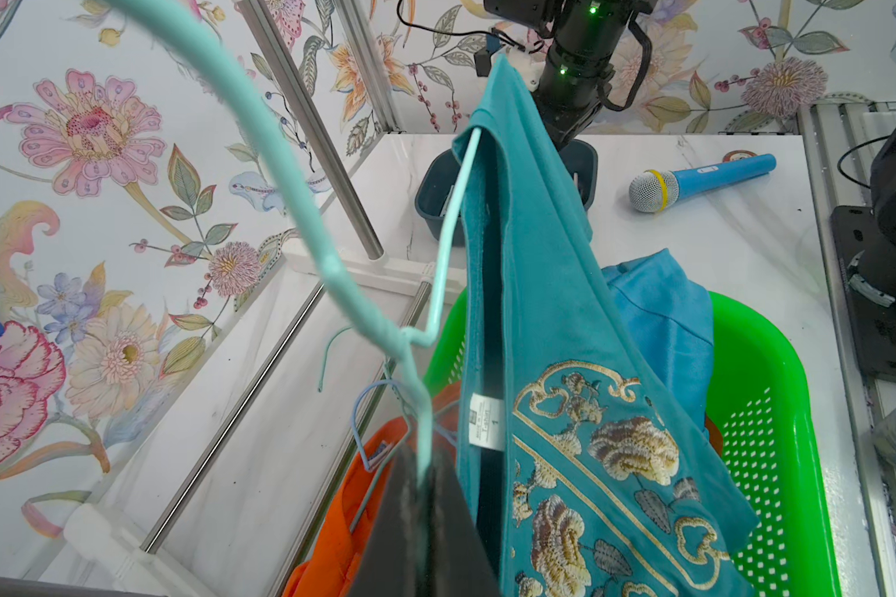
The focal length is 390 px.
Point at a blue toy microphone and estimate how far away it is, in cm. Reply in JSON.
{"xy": [658, 189], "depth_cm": 48.3}
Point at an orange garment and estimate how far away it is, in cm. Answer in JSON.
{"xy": [320, 579], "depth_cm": 24.7}
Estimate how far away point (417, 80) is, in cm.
83.1
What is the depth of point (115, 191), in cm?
50.1
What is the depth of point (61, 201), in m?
0.457
